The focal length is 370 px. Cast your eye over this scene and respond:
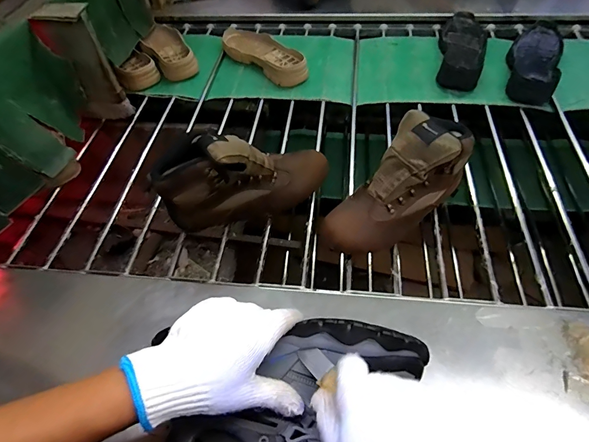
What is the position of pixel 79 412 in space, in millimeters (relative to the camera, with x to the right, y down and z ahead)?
(-171, 152, 293)

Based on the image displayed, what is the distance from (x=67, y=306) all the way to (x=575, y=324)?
689 mm

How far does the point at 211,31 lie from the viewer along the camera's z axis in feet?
3.353

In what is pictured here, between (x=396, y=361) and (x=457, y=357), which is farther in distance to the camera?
(x=457, y=357)

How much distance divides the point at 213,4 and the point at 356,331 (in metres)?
1.068

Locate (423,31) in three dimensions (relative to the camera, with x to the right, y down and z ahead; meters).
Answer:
(0.346, -0.508, 0.970)

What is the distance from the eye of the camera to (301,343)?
38.0 centimetres

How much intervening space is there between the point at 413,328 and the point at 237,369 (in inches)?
10.02

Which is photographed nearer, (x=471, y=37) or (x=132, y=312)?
(x=132, y=312)

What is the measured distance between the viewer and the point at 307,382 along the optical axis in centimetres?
36.9

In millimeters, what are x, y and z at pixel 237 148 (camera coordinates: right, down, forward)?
(-81, -104, 521)

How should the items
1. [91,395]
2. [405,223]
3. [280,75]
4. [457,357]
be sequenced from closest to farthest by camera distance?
[91,395] < [457,357] < [405,223] < [280,75]

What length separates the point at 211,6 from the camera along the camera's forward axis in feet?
3.483

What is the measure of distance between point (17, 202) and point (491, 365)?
2.488 ft

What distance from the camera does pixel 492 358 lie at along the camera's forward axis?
0.452m

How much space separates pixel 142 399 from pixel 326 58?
0.849 metres

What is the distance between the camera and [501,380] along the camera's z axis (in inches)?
17.24

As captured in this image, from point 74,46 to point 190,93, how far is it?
0.889 feet

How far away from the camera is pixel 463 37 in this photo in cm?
91.2

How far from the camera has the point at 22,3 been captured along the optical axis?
62.1cm

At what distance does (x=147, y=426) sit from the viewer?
307 millimetres

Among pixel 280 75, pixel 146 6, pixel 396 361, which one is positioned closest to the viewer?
pixel 396 361

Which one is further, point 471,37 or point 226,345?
point 471,37
